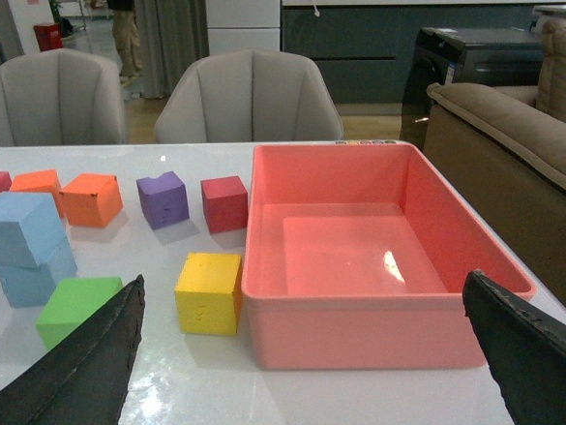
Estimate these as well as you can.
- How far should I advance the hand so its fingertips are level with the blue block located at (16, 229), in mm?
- ~243 millimetres
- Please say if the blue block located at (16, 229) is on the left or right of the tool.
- left
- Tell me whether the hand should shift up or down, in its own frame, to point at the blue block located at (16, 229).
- down
